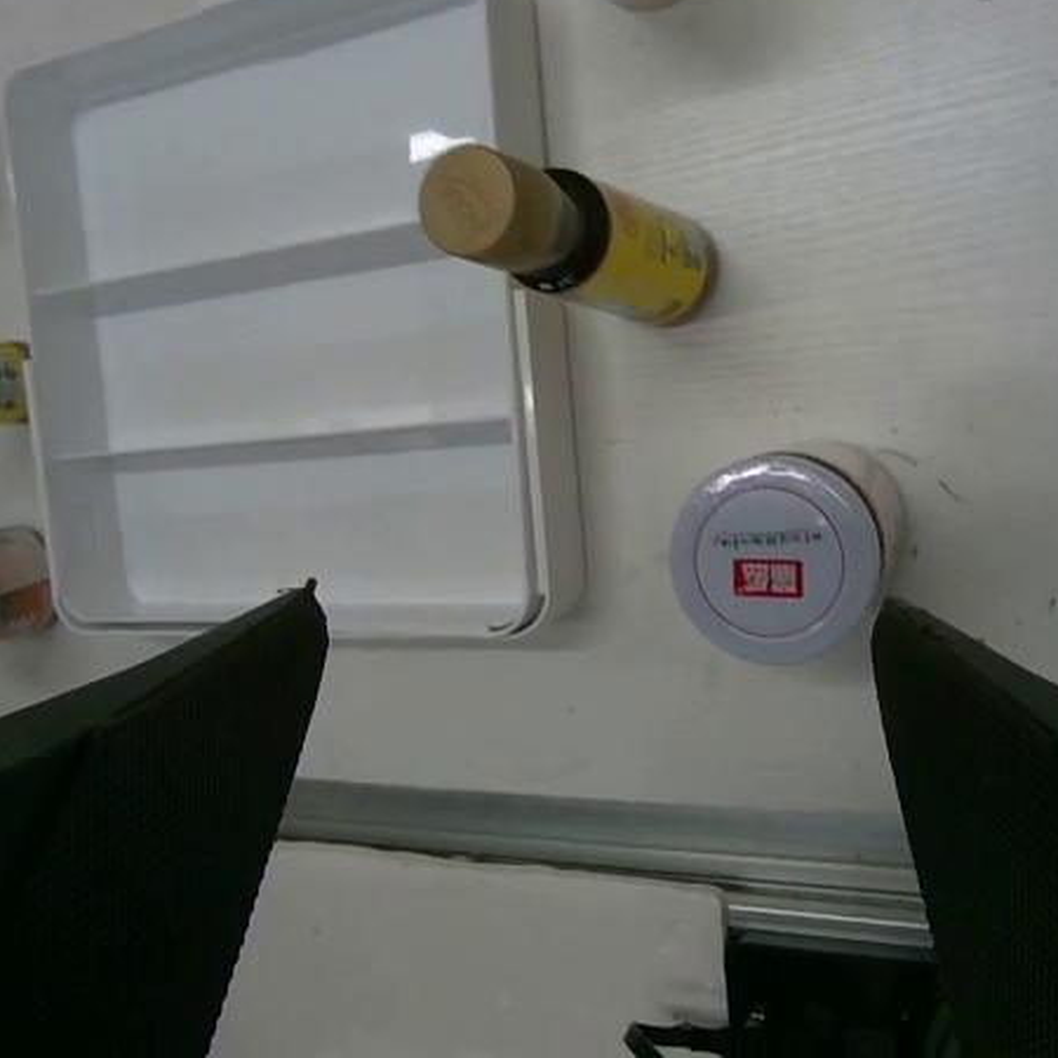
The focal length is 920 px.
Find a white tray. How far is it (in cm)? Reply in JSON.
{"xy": [283, 393], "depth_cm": 43.3}
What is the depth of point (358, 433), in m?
0.412
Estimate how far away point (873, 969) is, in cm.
36.6
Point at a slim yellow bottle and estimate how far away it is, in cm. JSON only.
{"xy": [579, 240], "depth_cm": 25.8}
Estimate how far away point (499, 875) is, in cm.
42.2
